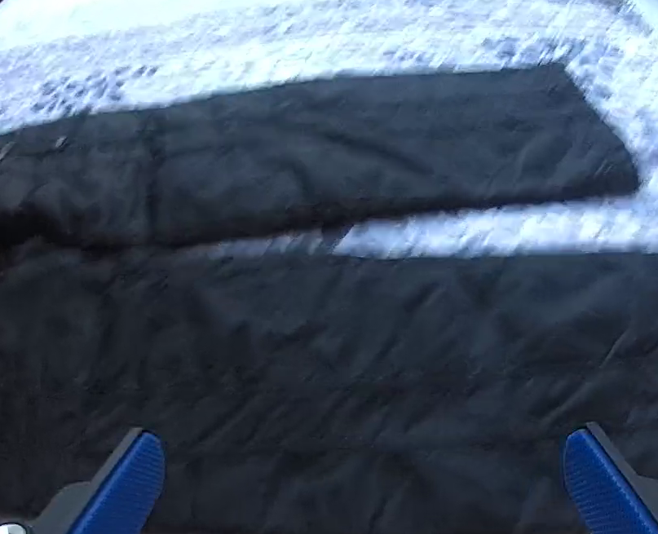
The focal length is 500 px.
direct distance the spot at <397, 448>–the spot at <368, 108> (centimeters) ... 32.3
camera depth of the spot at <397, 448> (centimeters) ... 27.6
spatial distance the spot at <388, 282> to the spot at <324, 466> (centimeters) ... 13.1
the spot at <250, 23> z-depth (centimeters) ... 62.0
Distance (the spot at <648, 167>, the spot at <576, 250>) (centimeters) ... 14.5
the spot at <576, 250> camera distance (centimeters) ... 34.6
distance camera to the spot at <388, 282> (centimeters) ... 34.0
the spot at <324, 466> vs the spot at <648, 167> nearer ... spot at <324, 466>
